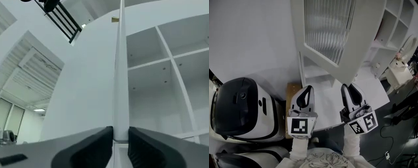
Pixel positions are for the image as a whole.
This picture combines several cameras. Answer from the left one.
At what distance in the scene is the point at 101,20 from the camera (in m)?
2.025

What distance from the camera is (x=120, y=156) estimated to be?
1.042 ft

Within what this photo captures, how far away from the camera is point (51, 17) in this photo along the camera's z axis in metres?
1.767

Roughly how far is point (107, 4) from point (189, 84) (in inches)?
186.66

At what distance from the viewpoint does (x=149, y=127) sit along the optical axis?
50.3cm

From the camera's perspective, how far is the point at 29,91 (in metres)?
3.502

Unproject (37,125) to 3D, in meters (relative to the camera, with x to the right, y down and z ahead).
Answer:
(-4.367, 2.678, 5.826)

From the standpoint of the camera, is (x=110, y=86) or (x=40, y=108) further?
(x=40, y=108)

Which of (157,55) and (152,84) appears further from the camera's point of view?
(157,55)

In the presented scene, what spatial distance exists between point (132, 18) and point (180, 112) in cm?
151.5

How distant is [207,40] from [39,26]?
2114mm

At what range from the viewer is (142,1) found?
10.817 feet

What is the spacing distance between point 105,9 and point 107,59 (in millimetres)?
4169

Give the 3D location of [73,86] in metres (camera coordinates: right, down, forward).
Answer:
(-0.364, 0.036, 1.167)

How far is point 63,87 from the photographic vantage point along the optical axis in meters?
1.296

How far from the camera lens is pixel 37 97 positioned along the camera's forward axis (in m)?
3.987

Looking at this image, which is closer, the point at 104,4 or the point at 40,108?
the point at 104,4

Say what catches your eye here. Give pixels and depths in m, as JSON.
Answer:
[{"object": "cabinet", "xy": [185, 67], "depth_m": 0.403}]
